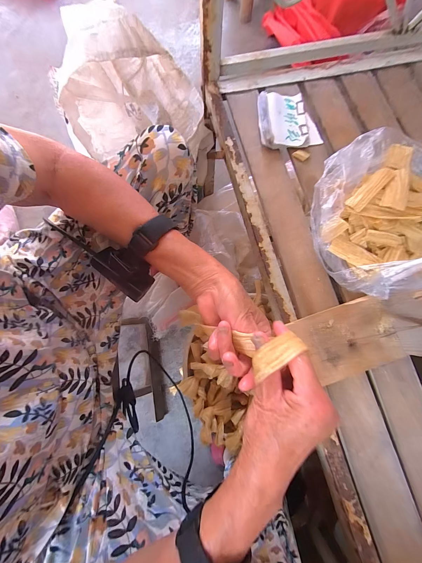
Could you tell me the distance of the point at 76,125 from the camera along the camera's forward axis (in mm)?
354

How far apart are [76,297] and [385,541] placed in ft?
1.574

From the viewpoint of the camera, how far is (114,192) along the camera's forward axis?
0.815ft

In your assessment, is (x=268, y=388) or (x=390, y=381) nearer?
(x=268, y=388)

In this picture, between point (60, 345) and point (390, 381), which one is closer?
point (60, 345)

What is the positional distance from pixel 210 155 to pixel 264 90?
164 millimetres

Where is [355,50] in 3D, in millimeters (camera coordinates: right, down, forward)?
(270, -431, 437)

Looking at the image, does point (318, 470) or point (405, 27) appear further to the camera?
point (318, 470)

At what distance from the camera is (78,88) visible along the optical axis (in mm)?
326

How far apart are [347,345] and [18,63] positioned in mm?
1329

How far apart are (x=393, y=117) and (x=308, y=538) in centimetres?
87.1

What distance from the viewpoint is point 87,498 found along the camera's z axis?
25.5 centimetres

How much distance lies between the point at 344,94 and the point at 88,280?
542 mm

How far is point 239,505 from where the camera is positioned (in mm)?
174

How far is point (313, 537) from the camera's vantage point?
1.679 feet

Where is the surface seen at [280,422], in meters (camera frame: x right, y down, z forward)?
(0.055, 0.111, 0.184)

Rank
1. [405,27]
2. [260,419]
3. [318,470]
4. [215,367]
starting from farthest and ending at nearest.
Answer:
[318,470] > [405,27] > [215,367] > [260,419]

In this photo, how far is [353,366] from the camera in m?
0.297

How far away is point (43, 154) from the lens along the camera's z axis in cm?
22.2

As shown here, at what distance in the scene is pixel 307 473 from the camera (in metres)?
0.589

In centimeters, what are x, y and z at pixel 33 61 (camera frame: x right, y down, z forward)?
(-62.4, -77.5, 82.4)

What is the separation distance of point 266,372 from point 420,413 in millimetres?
268

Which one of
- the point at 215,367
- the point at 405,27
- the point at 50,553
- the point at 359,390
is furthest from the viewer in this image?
the point at 405,27
